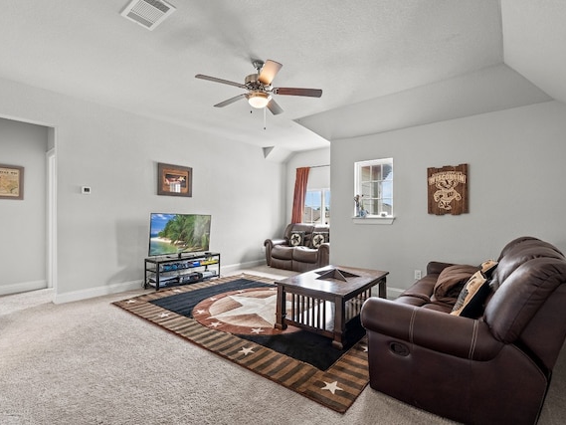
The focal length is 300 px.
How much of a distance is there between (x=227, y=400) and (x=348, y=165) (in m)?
3.79

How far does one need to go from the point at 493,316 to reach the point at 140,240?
15.0 ft

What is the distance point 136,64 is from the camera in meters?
3.07

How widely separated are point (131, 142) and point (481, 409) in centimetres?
497

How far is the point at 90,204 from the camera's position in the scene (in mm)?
4150

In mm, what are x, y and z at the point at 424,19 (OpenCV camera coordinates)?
(1074, -1472, 2344)

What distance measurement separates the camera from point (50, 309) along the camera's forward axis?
143 inches

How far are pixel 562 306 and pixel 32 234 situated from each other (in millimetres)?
6038

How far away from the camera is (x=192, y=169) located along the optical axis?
5.41 meters

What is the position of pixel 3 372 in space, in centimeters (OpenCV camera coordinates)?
(-210, 120, 221)

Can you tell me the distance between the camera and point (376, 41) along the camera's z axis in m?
2.63

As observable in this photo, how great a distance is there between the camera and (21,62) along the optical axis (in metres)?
3.01

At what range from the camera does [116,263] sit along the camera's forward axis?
4446 millimetres

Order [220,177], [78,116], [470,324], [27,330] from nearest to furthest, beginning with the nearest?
1. [470,324]
2. [27,330]
3. [78,116]
4. [220,177]

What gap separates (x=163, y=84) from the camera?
3.54 m

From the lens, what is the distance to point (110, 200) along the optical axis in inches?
172

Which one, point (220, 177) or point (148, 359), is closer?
point (148, 359)

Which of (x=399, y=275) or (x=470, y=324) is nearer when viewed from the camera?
(x=470, y=324)

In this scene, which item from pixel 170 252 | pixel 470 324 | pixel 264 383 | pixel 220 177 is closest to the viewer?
pixel 470 324

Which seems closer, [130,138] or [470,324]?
[470,324]

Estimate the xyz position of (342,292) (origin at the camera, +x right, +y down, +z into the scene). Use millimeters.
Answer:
(528, 706, 2708)

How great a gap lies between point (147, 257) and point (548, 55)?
5234mm

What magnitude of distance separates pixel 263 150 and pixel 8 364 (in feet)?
18.2
